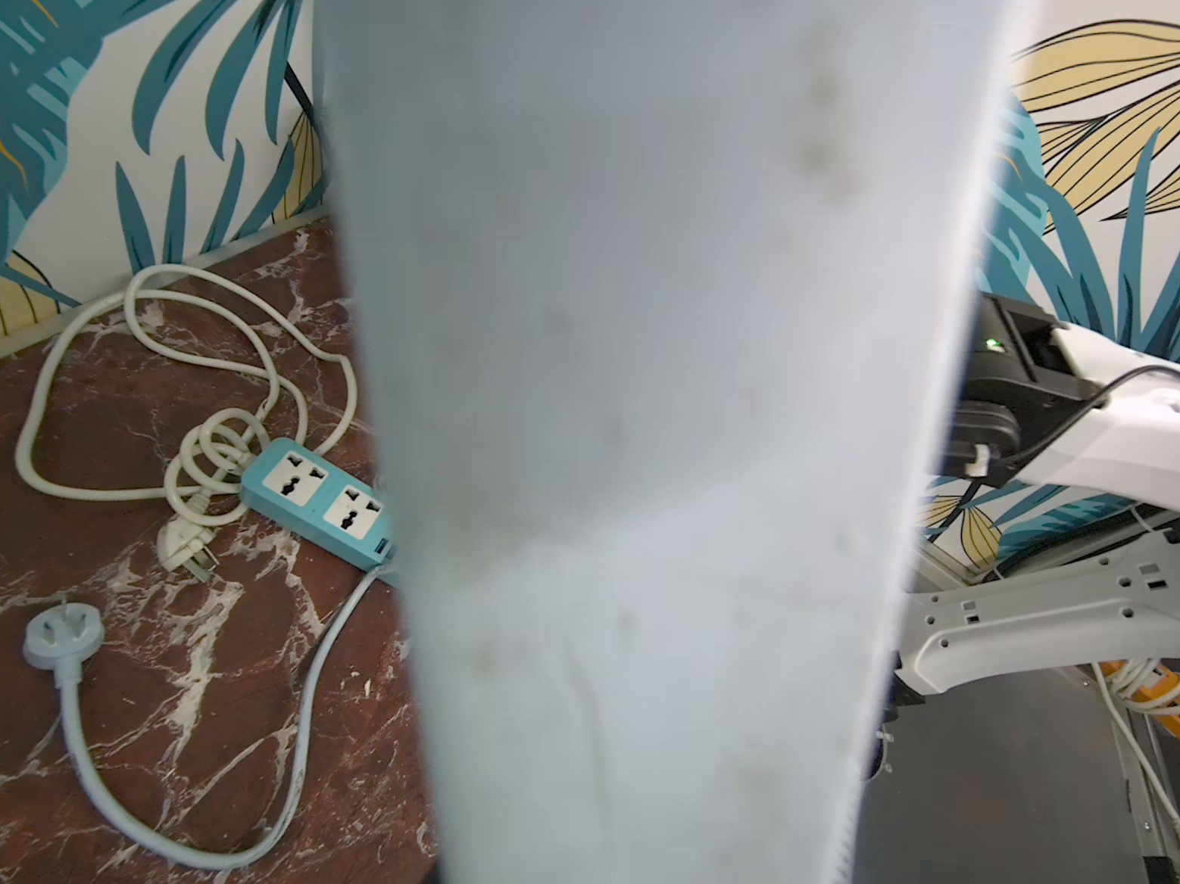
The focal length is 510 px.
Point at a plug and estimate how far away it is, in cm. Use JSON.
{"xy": [64, 633], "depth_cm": 33.9}
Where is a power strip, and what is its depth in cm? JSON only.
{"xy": [296, 488], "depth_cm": 40.4}
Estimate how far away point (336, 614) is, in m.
0.416
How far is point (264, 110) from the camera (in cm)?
54.3
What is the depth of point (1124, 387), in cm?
23.4
